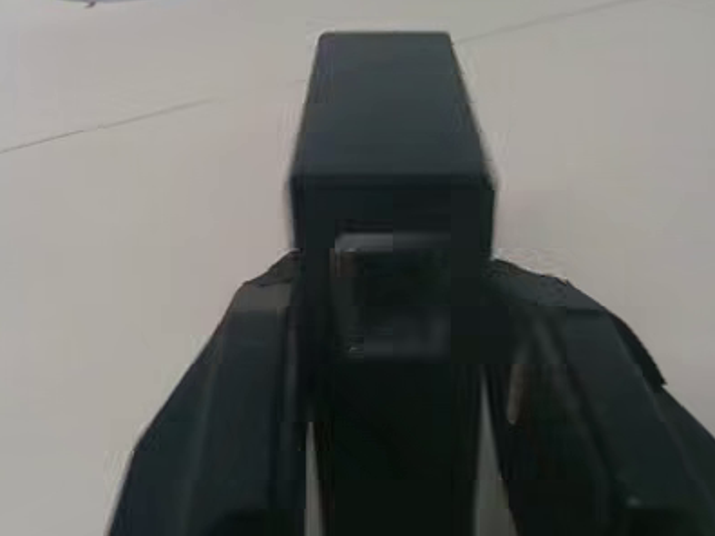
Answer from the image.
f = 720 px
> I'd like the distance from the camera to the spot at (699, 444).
About 0.064 m.
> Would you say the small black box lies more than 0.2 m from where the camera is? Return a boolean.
False
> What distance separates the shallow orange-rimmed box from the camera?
I can't find the shallow orange-rimmed box in this picture.
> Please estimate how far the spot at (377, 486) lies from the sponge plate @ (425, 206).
I can't find the sponge plate in this picture.
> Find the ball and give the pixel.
I can't see the ball here.
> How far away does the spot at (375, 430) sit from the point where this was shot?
About 0.087 m.
